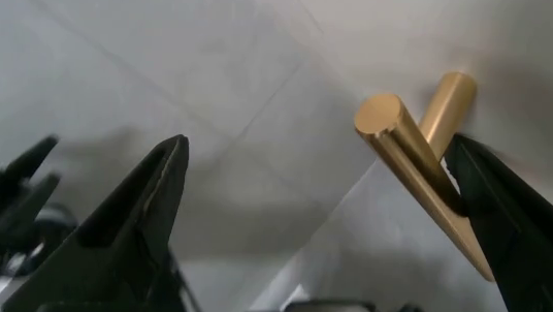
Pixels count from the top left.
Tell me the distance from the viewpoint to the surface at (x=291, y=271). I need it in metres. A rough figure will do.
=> 0.91
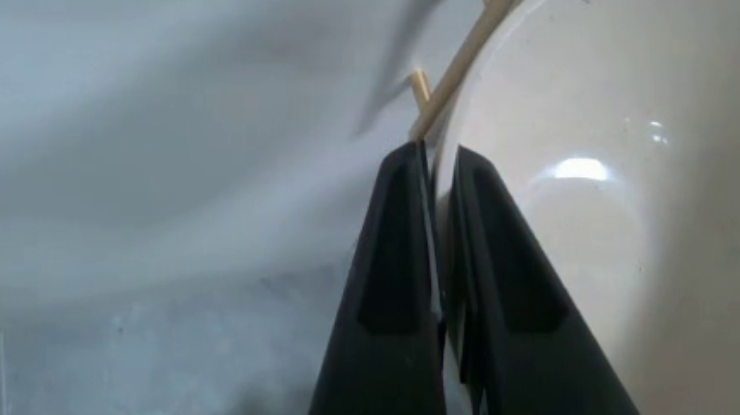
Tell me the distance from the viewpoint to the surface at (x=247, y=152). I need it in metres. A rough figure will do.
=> 0.35
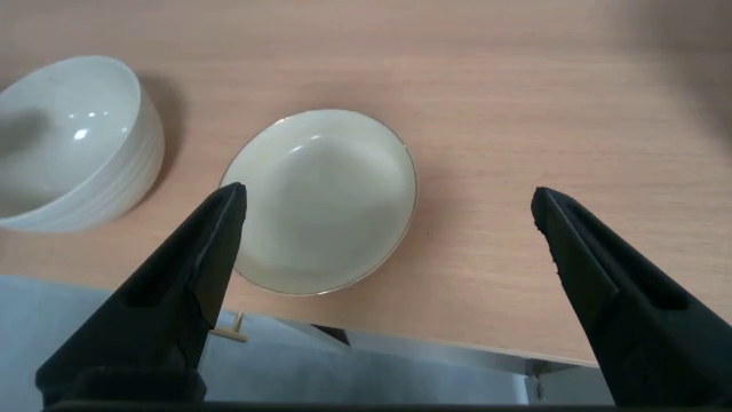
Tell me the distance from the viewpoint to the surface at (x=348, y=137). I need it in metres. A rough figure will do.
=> 0.27
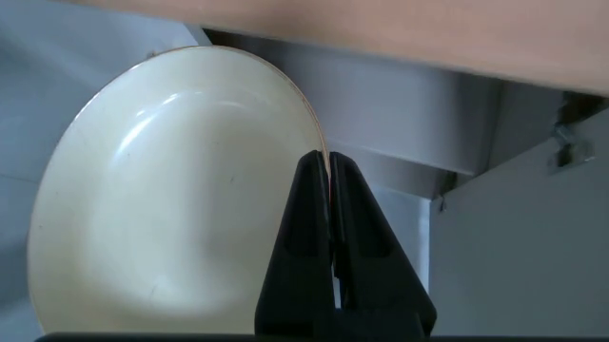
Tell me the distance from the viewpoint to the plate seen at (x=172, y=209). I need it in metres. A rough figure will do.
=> 0.16
